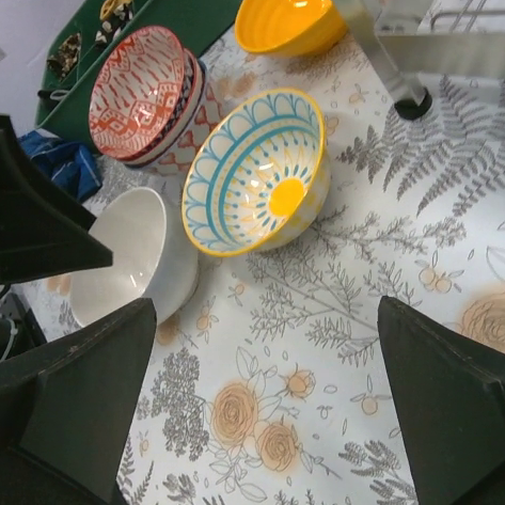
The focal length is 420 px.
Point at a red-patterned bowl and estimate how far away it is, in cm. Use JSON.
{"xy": [137, 89], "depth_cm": 40.4}
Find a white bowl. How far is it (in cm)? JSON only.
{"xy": [139, 226], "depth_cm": 35.4}
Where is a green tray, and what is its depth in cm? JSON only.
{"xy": [199, 16], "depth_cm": 46.0}
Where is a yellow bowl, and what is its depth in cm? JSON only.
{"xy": [277, 24], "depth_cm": 38.0}
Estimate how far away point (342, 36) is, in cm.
34.9
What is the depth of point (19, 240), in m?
0.272
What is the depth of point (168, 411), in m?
0.316
